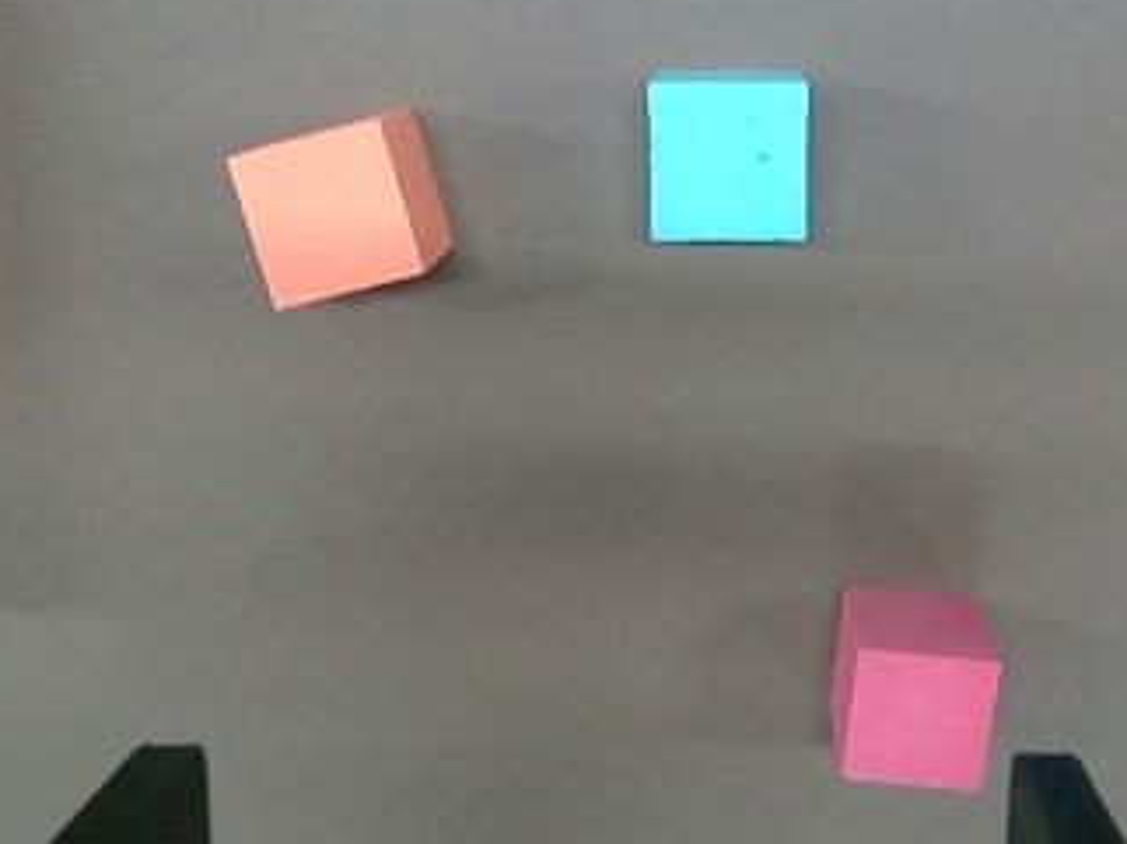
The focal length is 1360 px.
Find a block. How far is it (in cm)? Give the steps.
Pixel: (918, 656)
Endpoints: (906, 782), (927, 594)
Size in pixels = sqrt((927 - 906)^2 + (782 - 594)^2) = 189 px
True size: about 7.9 cm
Distance from the camera = focal length * true size / size in pixels = 1360 * 7.9 / 189 = 56.8 cm
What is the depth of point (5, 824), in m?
0.624
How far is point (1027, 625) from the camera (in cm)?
60.3
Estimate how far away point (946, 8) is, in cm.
54.6
